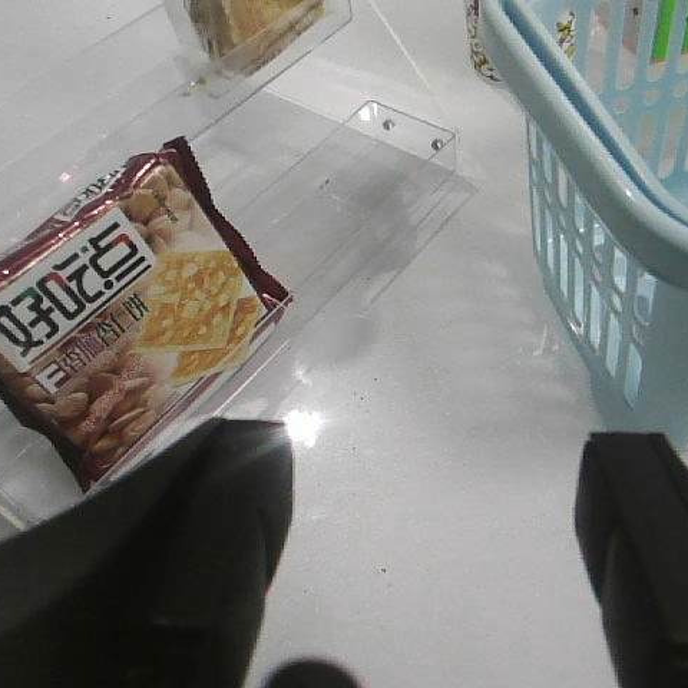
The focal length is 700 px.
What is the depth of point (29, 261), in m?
0.309
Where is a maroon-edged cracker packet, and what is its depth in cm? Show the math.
Location: (135, 297)
Opposite edges: (4, 401), (230, 223)
Size in the image = √((230 - 4)² + (401 - 223)²) = 288 px
Actual size ≈ 13.7 cm
Depth = focal length × actual size / size in the image = 700 × 13.7 / 288 = 33.3 cm
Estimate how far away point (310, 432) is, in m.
0.392
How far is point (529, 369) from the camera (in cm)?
41.0
